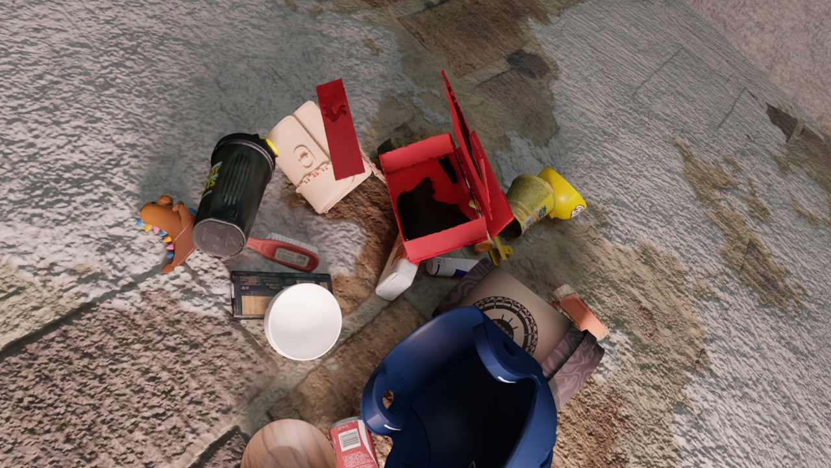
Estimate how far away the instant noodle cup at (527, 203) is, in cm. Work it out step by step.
Edges: (519, 175), (519, 236)
Real size: about 11.9 cm
Apparent size = 236 - 175 = 61 px
Focal length: about 600 px
Distance from the camera = focal length * real size / apparent size = 600 * 11.9 / 61 = 117.0 cm
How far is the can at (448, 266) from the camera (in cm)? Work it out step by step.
Edges: (425, 261), (474, 266)
Real size: about 8.5 cm
Apparent size = sqrt((474 - 425)^2 + (266 - 261)^2) = 49 px
Distance from the camera = focal length * real size / apparent size = 600 * 8.5 / 49 = 104.1 cm
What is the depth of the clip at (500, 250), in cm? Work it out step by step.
Edges: (492, 238), (510, 256)
Real size: about 4.6 cm
Apparent size = sqrt((510 - 492)^2 + (256 - 238)^2) = 25 px
Distance from the camera = focal length * real size / apparent size = 600 * 4.6 / 25 = 110.4 cm
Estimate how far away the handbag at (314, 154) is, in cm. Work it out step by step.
Edges: (306, 101), (384, 182)
Real size: about 19.5 cm
Apparent size = sqrt((384 - 306)^2 + (182 - 101)^2) = 112 px
Distance from the camera = focal length * real size / apparent size = 600 * 19.5 / 112 = 104.5 cm
